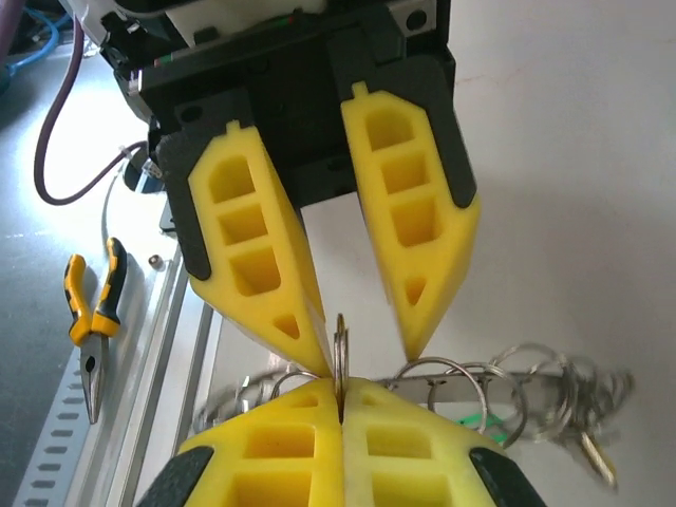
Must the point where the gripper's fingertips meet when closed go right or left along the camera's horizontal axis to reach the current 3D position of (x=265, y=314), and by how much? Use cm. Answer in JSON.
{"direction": "left", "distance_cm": 1.7}

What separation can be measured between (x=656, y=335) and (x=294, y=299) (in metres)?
0.265

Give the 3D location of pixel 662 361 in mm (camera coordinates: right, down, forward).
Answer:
(195, 65, 246)

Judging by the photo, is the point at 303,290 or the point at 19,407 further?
the point at 19,407

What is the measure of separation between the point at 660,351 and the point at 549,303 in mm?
65

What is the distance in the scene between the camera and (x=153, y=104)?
0.378 ft

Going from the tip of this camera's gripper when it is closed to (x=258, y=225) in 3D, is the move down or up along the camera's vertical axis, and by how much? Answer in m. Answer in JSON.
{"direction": "up", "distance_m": 0.041}

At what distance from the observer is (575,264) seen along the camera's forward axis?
11.38 inches

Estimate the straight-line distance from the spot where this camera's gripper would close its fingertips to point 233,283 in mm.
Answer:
37

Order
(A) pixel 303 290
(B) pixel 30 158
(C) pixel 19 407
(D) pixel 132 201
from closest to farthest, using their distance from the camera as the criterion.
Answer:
(A) pixel 303 290 < (C) pixel 19 407 < (D) pixel 132 201 < (B) pixel 30 158

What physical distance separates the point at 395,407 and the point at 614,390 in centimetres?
23.2

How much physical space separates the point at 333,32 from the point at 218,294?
0.247 feet

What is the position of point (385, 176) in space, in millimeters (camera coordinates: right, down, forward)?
(12, -18, 100)

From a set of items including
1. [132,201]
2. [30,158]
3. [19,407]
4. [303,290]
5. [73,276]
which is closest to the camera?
[303,290]

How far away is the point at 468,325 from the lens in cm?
28.1

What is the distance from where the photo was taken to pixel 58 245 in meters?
0.404

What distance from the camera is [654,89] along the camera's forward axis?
36.0 cm

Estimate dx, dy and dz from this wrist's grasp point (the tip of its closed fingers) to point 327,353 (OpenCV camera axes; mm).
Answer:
(-3, -9, 8)

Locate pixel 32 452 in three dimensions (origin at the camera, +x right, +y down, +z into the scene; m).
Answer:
(-0.217, 0.142, 0.294)

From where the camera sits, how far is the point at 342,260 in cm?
32.9

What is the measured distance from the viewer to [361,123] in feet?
0.330

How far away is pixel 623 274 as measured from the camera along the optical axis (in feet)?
0.915

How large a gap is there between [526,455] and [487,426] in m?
0.025

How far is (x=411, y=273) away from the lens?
92 millimetres

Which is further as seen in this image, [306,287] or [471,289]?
[471,289]

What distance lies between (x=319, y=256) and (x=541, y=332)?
169 millimetres

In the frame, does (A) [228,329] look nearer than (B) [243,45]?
No
